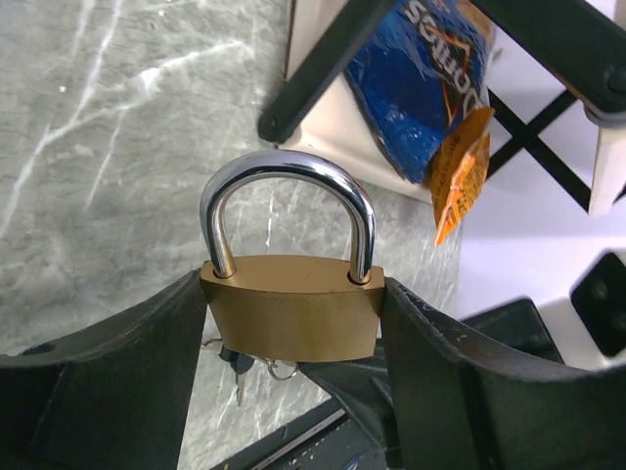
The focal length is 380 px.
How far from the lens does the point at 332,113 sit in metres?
0.318

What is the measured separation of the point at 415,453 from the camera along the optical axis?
0.096m

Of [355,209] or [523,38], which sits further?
[523,38]

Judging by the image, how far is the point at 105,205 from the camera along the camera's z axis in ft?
0.665

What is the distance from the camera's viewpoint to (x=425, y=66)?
35.8cm

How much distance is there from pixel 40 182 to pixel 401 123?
0.291m

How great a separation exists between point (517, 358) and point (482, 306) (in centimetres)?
81.7

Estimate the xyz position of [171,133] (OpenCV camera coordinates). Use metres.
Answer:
(-0.085, -0.063, 0.231)

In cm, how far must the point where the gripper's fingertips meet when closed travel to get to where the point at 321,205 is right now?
22.3

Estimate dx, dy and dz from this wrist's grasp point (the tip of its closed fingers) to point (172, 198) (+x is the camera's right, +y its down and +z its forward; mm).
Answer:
(-80, -42, 86)

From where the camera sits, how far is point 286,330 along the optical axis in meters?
0.131

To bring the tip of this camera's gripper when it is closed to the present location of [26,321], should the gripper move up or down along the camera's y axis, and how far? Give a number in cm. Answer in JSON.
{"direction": "down", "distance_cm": 2.2}

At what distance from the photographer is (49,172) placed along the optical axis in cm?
18.0

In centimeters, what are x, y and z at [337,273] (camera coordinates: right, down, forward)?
(0.9, 1.3, 13.6)

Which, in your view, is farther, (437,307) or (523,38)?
(437,307)

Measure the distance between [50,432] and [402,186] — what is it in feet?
1.433

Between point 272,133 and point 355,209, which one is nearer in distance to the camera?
point 355,209

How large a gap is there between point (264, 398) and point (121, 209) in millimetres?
203

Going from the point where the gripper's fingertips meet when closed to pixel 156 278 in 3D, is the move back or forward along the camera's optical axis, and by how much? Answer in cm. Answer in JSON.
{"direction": "forward", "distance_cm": 8.3}

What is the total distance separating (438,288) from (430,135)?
39.1 centimetres

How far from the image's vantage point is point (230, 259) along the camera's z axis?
0.134 metres

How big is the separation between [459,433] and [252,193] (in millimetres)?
244

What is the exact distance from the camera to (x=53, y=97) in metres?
0.178

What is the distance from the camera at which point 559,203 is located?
2.388 ft

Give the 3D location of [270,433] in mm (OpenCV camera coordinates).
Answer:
(-37, 174, 339)

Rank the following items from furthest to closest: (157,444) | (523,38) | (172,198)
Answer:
(172,198)
(523,38)
(157,444)

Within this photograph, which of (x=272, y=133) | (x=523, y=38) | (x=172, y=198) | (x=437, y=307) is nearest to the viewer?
(x=523, y=38)
